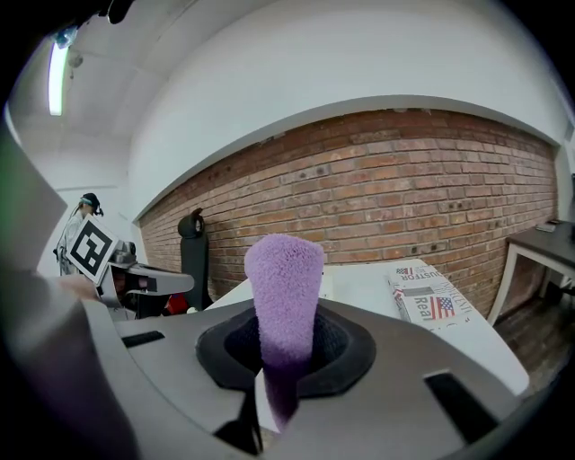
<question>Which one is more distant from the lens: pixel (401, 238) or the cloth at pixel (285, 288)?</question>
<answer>pixel (401, 238)</answer>
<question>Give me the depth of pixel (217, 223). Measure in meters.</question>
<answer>0.870 m</answer>
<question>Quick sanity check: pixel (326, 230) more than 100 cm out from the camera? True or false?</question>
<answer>false</answer>
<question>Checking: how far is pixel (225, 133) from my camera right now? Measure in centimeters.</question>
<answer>58.2 cm</answer>
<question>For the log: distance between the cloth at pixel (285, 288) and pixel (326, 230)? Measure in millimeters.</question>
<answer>585 mm</answer>
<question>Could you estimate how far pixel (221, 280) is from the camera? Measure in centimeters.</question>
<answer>94.7 cm</answer>
